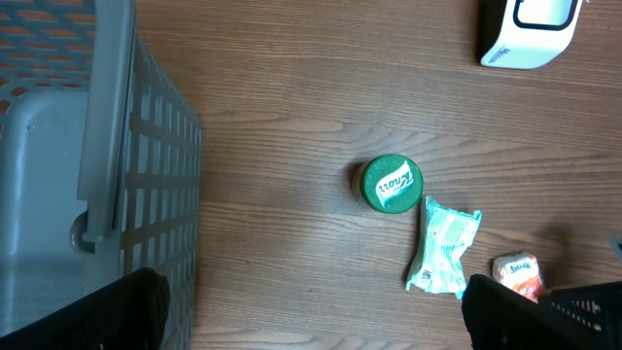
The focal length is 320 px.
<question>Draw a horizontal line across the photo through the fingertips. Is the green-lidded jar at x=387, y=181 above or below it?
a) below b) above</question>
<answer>b) above</answer>
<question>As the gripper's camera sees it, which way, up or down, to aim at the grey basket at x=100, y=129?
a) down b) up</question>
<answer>b) up</answer>
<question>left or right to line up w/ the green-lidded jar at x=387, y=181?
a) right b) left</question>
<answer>a) right</answer>
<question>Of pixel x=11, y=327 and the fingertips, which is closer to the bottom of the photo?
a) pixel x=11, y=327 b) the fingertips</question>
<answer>a) pixel x=11, y=327</answer>
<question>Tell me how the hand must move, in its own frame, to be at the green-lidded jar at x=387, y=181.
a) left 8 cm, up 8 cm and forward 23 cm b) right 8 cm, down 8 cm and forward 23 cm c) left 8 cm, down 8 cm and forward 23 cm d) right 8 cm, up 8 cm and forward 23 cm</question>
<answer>b) right 8 cm, down 8 cm and forward 23 cm</answer>
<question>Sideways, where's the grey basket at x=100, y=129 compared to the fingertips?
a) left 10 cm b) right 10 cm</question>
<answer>a) left 10 cm</answer>
